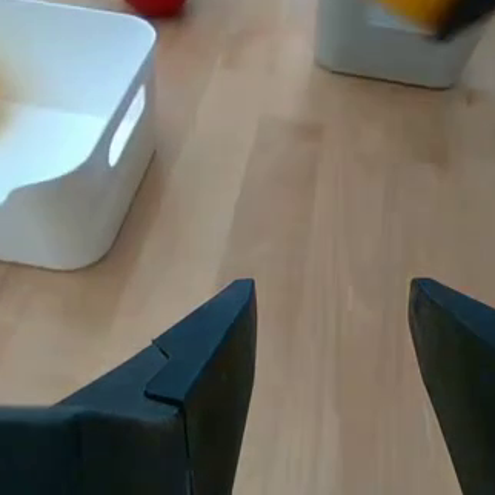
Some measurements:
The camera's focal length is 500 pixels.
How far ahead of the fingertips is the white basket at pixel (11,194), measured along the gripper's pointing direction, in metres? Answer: 0.111 metres
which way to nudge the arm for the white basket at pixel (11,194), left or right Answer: left
